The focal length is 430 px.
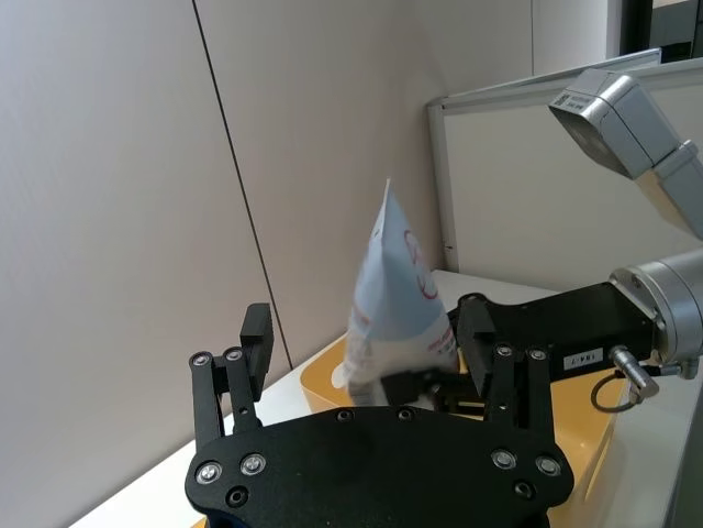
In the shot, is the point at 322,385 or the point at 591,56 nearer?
the point at 322,385

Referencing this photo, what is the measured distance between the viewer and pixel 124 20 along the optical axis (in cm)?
45.3

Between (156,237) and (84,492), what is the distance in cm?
31.0

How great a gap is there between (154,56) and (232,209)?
0.666 ft

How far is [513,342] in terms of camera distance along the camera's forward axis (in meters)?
0.230

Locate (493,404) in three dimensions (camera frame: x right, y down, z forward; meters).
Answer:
(0.046, 0.045, 0.138)

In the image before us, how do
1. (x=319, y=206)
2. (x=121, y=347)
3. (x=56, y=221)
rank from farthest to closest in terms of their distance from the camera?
(x=319, y=206) → (x=121, y=347) → (x=56, y=221)

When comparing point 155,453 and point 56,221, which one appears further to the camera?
point 155,453

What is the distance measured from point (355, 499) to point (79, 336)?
0.478 meters

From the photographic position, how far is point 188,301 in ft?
1.875

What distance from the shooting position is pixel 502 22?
107.1cm

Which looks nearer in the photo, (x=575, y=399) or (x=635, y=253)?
(x=575, y=399)

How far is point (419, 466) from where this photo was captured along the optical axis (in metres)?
0.108

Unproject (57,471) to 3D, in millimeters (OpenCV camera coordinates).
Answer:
(-325, 228, 475)

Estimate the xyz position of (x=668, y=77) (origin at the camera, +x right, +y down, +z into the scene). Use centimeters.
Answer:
(44.2, -26.0, 59.5)

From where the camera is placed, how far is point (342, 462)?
11.1cm

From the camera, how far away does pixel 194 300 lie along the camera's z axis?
1.900 feet

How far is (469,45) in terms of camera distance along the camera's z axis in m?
0.970

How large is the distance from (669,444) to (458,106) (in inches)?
25.08

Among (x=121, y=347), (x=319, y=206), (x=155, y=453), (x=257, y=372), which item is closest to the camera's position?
(x=257, y=372)

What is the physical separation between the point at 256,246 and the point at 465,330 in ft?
1.650

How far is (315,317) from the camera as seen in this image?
76.4cm

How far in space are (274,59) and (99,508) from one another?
614 millimetres
